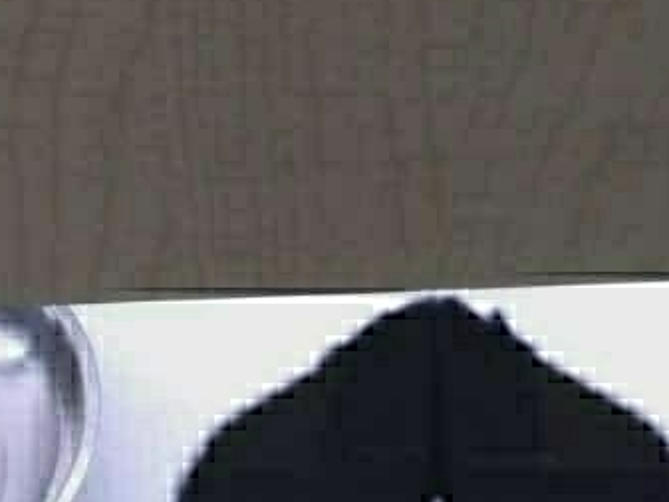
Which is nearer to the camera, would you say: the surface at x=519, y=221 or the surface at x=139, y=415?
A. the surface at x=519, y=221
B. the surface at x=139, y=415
A
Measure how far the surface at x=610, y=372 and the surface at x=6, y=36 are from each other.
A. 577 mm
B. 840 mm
A
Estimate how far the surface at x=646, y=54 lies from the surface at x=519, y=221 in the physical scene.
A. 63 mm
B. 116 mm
A
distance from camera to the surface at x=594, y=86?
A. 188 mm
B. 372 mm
B
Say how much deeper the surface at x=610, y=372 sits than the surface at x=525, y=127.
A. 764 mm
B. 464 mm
B
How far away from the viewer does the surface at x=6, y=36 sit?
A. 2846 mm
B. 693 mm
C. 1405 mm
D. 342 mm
D
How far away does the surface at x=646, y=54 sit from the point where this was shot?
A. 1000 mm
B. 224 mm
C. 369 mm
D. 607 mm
C
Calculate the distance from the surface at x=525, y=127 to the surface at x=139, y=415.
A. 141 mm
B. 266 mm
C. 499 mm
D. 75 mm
C
